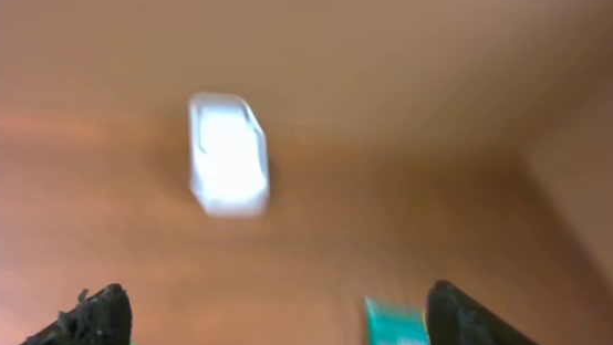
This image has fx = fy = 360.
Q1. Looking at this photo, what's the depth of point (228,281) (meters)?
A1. 0.460 meters

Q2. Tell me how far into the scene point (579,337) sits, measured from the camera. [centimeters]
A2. 60.5 centimeters

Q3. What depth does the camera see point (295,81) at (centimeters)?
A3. 56.4 centimeters

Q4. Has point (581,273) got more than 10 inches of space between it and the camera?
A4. yes

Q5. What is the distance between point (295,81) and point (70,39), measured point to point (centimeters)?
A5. 31.0 centimeters

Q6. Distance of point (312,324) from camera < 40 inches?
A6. yes

